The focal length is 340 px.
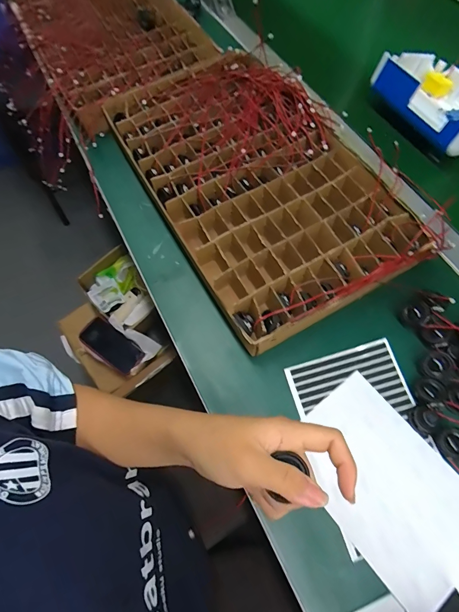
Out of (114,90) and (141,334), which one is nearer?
(114,90)

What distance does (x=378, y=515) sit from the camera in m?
0.32

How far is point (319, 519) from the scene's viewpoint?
32.3 cm

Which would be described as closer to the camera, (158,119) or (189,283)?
(189,283)

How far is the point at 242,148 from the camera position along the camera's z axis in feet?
1.53

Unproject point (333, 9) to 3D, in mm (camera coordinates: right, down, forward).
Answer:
(472, -1350, 1569)

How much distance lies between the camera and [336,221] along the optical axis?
42.3 cm

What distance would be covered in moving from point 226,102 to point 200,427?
46.4 centimetres

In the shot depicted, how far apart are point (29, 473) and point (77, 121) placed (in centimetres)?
49.5

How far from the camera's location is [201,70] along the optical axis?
0.55 meters

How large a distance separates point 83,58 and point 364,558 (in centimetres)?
77.8

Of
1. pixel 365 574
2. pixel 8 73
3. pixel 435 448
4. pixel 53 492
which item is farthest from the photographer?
pixel 8 73

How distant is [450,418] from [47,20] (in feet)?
2.94

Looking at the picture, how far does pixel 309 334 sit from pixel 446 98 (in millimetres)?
472

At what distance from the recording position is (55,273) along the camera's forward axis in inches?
72.39

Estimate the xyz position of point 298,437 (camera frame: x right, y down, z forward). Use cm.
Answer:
(4.8, 9.1, 23.8)

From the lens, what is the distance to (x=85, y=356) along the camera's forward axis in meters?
0.94

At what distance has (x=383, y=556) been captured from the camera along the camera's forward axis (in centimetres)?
30.9

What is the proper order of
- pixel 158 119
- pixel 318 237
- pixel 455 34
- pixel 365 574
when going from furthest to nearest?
pixel 455 34, pixel 158 119, pixel 318 237, pixel 365 574

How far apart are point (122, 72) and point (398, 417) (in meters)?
0.64

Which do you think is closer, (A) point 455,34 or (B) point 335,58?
(A) point 455,34

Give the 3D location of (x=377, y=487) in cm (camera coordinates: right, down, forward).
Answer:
(14.3, 17.6, 33.3)

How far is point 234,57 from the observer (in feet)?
1.81
